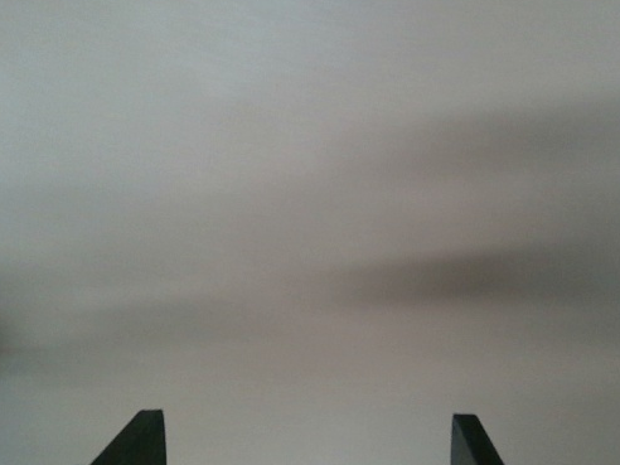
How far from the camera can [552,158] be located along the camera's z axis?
27.7cm

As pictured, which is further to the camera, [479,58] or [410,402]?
[410,402]

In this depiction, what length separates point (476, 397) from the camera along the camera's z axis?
33.8 cm

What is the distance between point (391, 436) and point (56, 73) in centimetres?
33.9

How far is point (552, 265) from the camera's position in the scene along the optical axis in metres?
0.297

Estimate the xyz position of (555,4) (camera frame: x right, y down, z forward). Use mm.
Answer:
(131, -122, 252)

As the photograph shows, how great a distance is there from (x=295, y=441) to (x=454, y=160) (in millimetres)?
246

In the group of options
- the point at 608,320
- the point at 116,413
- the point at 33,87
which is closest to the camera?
the point at 608,320

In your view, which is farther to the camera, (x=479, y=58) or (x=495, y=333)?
(x=495, y=333)

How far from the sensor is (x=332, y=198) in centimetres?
31.0

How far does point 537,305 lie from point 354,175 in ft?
0.481

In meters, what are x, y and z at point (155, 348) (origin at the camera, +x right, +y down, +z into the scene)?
(-0.116, 0.088, 0.374)

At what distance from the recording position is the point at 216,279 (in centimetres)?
34.5

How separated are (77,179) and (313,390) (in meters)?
0.221

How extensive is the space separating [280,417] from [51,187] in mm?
234

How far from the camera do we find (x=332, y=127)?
29.6 cm

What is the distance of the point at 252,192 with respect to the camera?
31.8cm

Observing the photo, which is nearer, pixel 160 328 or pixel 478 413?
pixel 478 413

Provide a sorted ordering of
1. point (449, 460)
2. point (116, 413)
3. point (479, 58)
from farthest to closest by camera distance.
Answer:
point (116, 413) → point (449, 460) → point (479, 58)

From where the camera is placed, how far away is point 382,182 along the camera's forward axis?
301mm

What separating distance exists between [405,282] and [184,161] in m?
0.163

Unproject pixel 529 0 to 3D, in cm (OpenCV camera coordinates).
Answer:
(11.7, -12.4, 25.4)

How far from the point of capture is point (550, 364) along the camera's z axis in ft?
1.049
